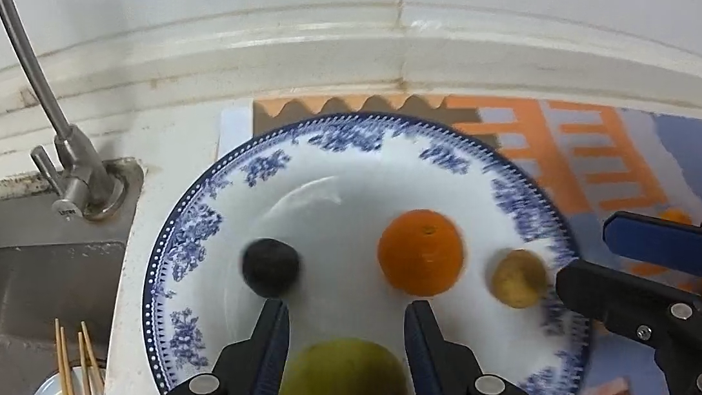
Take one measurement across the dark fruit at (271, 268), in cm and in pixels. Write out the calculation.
Actual span ≈ 2.7 cm
Edge pixels: (241, 268), (299, 268)
Span in pixels = 299 − 241 = 58 px
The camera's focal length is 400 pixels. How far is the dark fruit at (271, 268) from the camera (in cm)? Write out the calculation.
Depth = focal length × actual span / span in pixels = 400 × 2.7 / 58 = 18.6 cm
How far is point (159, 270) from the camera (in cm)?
17.5
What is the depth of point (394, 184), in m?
0.222
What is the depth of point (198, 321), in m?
0.166
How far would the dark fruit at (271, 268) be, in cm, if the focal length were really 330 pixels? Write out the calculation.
Depth = focal length × actual span / span in pixels = 330 × 2.7 / 58 = 15.4 cm
